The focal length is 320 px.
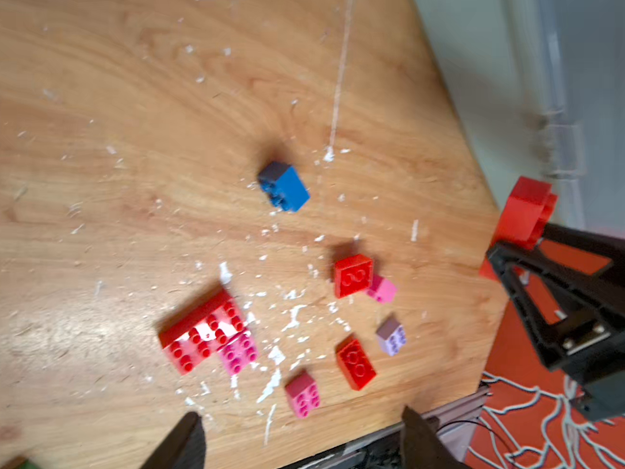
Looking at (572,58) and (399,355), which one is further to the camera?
(399,355)

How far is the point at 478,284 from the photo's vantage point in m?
0.57

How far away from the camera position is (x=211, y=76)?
22.7cm

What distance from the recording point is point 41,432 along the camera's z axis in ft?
0.71

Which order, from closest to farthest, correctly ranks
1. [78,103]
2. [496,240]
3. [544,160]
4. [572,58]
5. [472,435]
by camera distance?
[78,103] < [496,240] < [572,58] < [544,160] < [472,435]

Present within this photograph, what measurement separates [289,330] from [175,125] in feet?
0.69

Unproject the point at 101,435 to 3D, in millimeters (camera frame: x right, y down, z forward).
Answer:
(-166, 148, 241)

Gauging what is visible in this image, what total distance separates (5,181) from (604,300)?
0.35m

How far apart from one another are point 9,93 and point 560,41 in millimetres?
373

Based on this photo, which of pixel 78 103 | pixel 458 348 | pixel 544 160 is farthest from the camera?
pixel 458 348

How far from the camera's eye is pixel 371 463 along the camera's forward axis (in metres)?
0.50

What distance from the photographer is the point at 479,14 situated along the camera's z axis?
0.28 metres

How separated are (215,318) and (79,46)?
187 millimetres

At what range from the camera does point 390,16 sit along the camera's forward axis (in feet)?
1.01

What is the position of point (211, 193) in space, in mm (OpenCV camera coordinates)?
(-79, -30, 248)

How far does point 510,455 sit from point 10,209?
3.047ft

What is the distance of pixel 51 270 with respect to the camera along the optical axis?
197 millimetres

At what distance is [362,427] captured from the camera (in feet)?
1.52

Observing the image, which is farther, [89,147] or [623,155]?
[623,155]

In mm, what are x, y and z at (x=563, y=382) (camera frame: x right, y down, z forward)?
(492, 274, 650)

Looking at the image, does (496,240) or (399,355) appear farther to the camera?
(399,355)

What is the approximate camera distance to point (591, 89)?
11.25 inches

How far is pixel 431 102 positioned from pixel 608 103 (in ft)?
0.49
